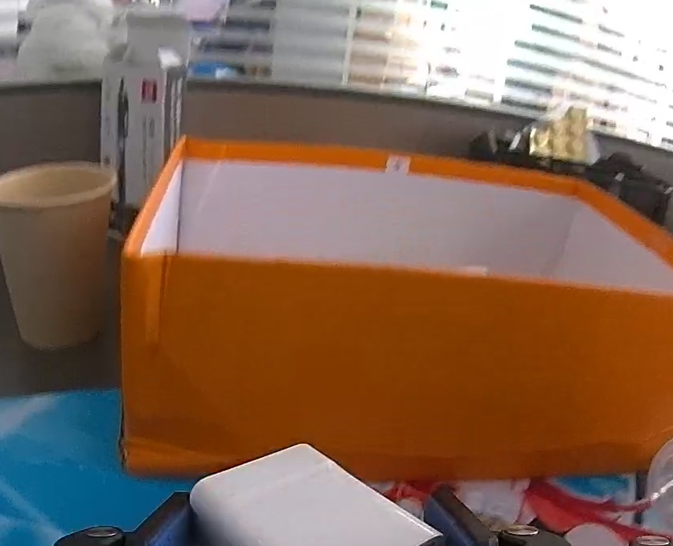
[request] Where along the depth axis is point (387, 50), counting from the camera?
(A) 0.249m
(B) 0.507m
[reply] B
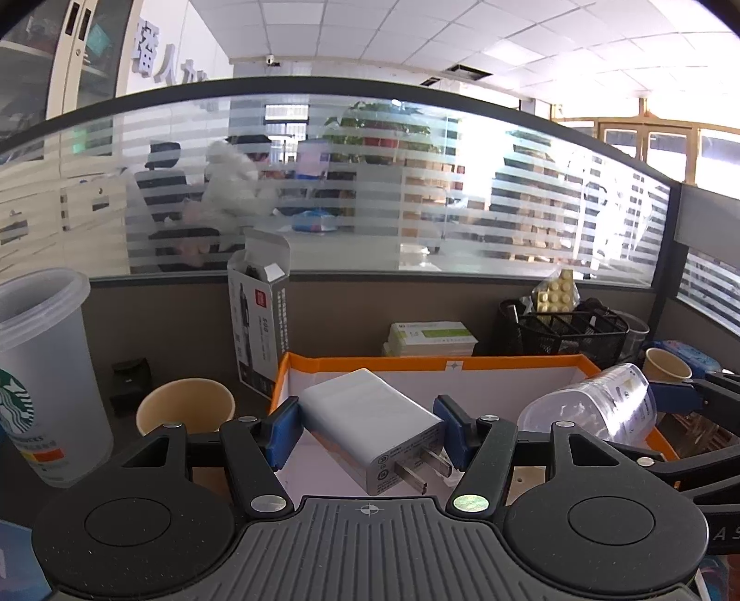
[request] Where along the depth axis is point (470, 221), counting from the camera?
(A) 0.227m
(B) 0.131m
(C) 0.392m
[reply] C
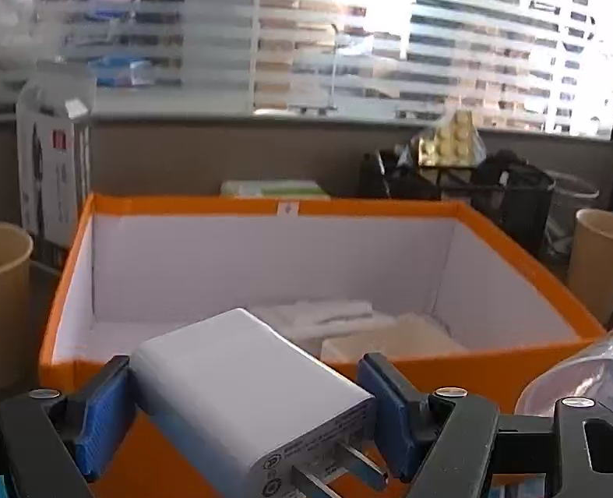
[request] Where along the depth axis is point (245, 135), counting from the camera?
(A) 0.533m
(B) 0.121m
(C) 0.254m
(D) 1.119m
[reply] A
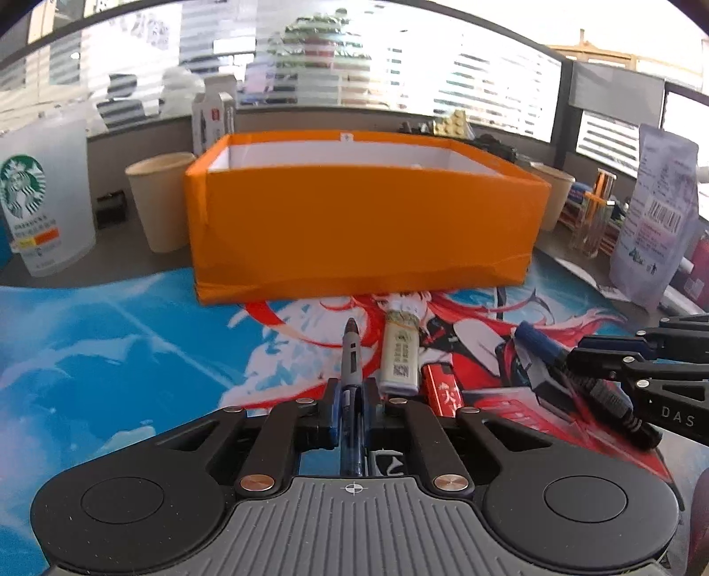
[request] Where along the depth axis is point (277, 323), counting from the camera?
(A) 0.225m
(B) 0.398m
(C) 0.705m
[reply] A
